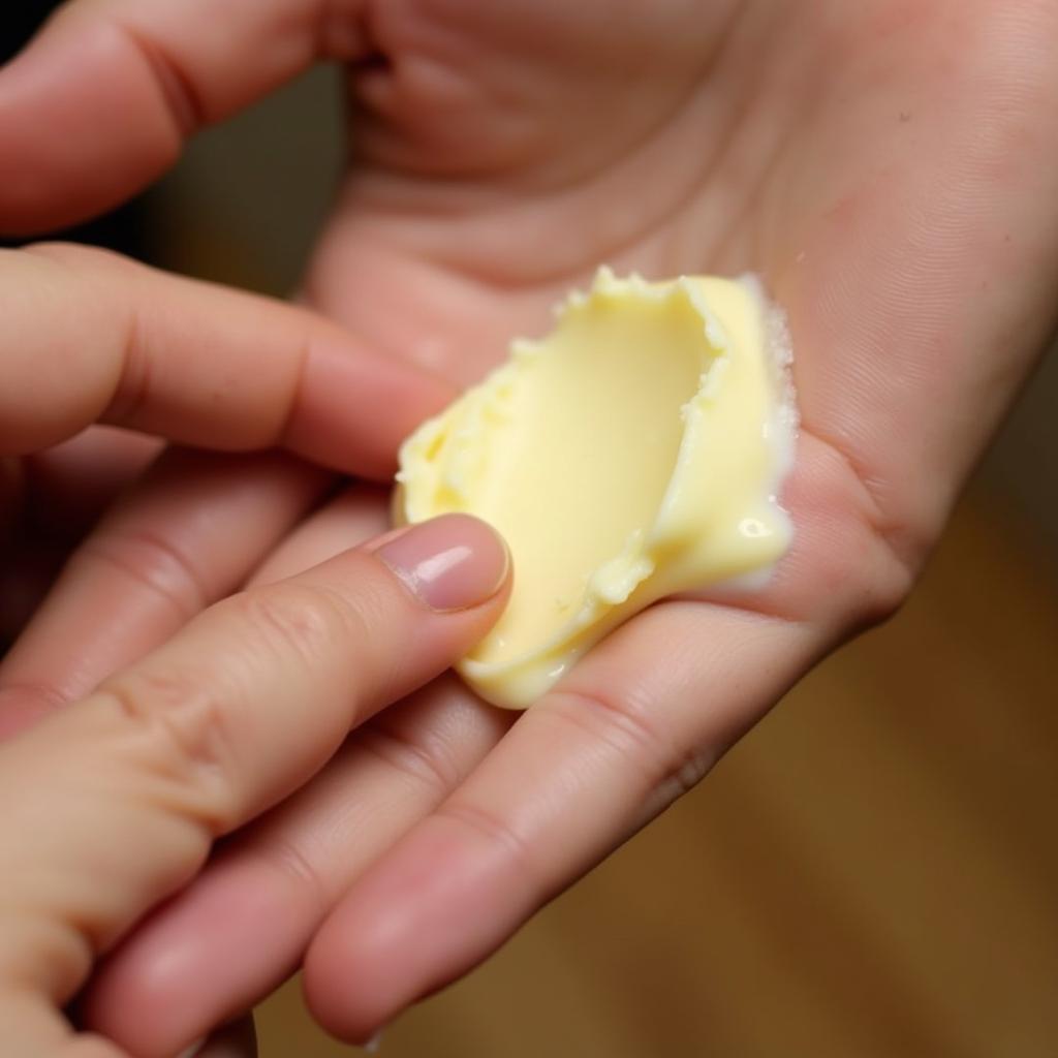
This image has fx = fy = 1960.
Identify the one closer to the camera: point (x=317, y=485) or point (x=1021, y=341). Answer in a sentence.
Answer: In this photo, of point (x=317, y=485) and point (x=1021, y=341), the one closer to the camera is point (x=1021, y=341).
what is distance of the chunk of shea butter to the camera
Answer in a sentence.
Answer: In this image, the depth of the chunk of shea butter is roughly 20 centimetres.
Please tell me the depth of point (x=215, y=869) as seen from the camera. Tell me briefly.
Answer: The image puts point (x=215, y=869) at a depth of 18 centimetres.
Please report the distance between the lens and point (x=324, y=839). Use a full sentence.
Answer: The distance between the camera and point (x=324, y=839) comes out to 19 centimetres.
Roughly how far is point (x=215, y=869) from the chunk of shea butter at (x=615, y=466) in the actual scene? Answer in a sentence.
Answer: Measured point to point, point (x=215, y=869) and the chunk of shea butter at (x=615, y=466) are 6 centimetres apart.
